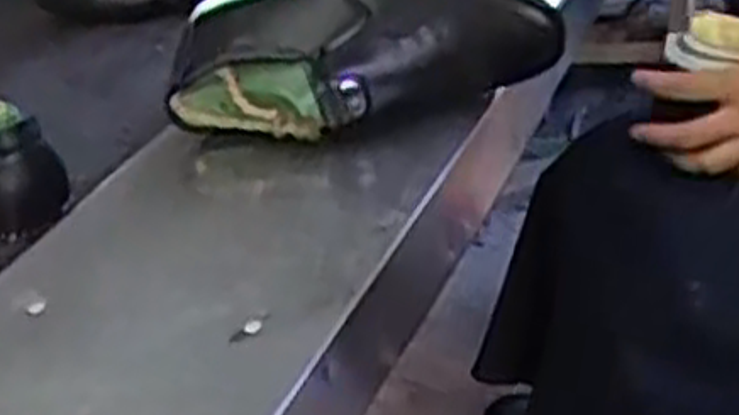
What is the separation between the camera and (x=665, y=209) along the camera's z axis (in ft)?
3.17

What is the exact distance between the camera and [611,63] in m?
2.49

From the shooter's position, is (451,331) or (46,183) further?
(451,331)

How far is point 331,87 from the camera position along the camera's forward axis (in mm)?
798

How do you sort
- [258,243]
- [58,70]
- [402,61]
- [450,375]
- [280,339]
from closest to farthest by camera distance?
[280,339] < [258,243] < [402,61] < [58,70] < [450,375]

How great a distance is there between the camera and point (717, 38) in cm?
93.1

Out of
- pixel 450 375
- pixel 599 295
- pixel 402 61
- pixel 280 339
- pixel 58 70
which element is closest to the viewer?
pixel 280 339

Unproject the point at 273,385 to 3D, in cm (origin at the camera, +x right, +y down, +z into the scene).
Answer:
(-4.3, 8.1, 56.0)

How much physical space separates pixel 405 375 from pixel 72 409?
1.07 meters

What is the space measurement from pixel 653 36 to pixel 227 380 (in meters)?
2.09

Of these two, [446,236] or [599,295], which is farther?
[599,295]

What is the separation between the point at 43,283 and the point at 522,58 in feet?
1.13

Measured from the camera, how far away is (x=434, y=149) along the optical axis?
80.4cm

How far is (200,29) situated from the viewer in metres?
0.86

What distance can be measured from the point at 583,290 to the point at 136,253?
43.3 cm

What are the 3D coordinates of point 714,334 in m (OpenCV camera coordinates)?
(0.267, 0.098, 0.955)

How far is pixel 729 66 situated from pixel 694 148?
68 millimetres

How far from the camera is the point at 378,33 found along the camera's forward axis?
2.623 ft

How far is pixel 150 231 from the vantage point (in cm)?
73.6

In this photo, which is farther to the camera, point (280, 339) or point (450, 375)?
point (450, 375)

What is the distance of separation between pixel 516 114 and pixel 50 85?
18.90 inches

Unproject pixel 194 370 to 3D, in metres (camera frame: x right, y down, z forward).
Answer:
(-0.085, 0.079, 0.600)

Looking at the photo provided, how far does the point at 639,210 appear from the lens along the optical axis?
974 millimetres
